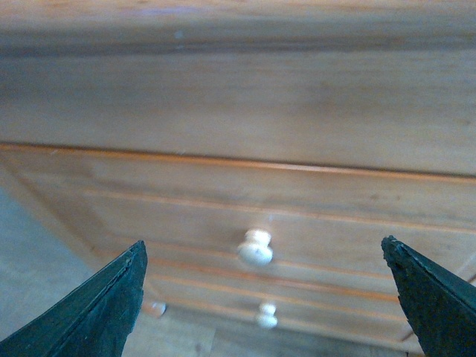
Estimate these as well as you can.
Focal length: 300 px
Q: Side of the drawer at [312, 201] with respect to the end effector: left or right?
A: I'd say right.
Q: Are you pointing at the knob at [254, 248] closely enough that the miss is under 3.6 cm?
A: no
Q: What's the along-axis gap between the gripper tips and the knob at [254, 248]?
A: Around 7.7 cm to go.
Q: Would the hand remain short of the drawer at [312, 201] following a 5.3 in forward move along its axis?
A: no
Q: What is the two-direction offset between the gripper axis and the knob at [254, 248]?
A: The in-plane displacement from the gripper axis to the knob at [254, 248] amounts to 0.3 cm right and 7.0 cm down.
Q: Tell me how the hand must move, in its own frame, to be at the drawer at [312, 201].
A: You'd move 3.4 cm right, 2.4 cm down and 6.5 cm forward.
